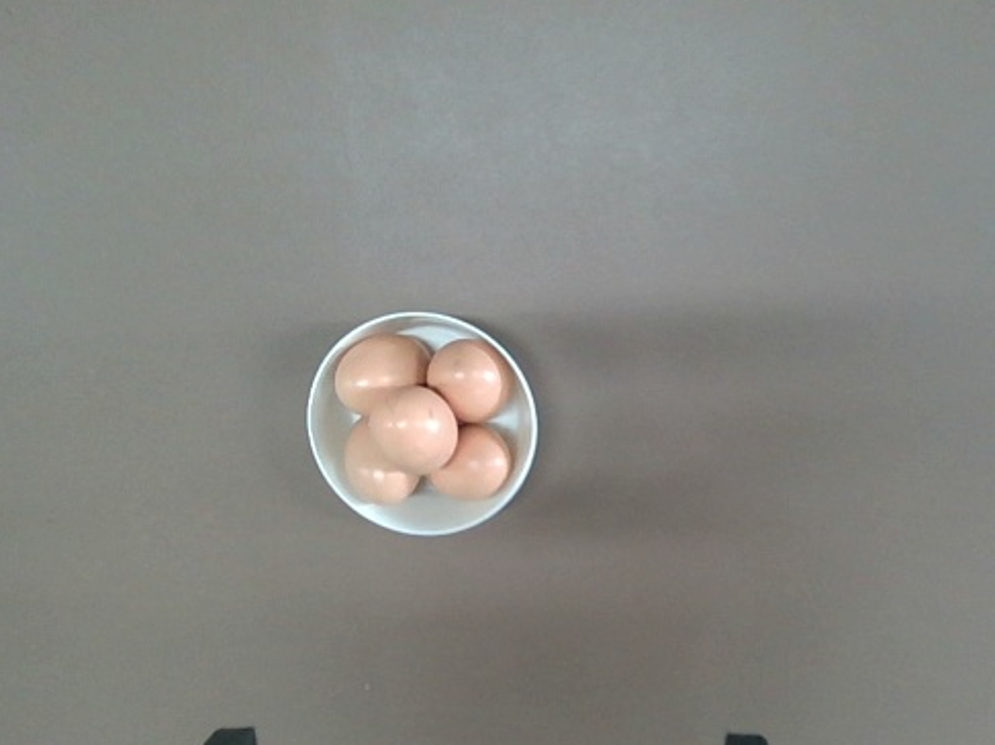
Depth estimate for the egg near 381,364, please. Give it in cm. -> 39.9
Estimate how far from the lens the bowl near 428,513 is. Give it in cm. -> 43.5
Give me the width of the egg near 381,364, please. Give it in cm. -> 2.9
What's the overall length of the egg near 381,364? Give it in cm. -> 5.0
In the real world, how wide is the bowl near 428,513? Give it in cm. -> 12.2
